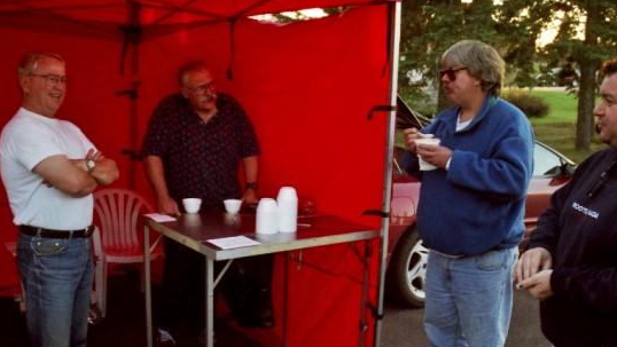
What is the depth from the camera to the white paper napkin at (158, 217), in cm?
342.8
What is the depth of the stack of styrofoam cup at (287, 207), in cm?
313.7
